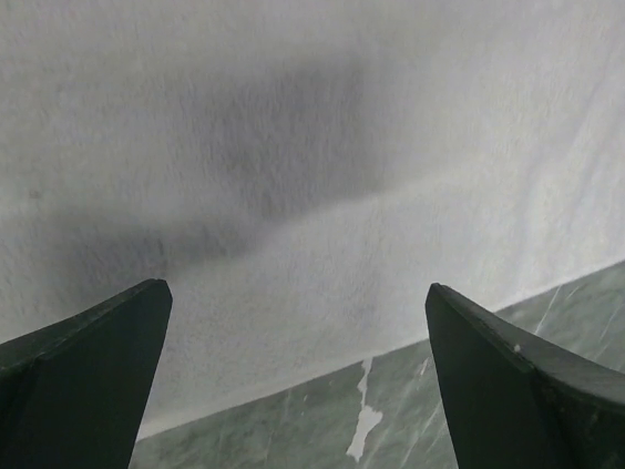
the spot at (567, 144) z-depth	22.5cm
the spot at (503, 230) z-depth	22.9cm
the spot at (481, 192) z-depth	21.2cm
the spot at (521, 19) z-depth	18.4cm
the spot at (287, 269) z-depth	18.3cm
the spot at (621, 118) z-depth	23.5cm
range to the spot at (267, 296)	18.4cm
